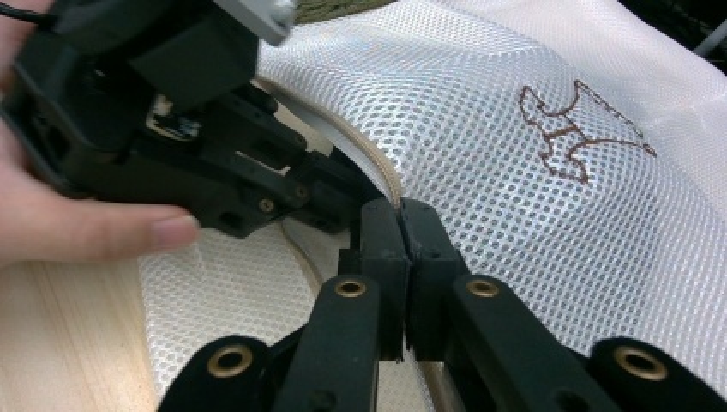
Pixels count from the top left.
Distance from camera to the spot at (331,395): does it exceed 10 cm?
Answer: no
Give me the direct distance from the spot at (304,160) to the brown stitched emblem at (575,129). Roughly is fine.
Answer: 13 cm
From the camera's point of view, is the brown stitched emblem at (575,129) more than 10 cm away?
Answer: yes
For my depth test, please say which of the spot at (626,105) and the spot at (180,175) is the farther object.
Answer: the spot at (626,105)
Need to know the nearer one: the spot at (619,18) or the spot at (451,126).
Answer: the spot at (451,126)
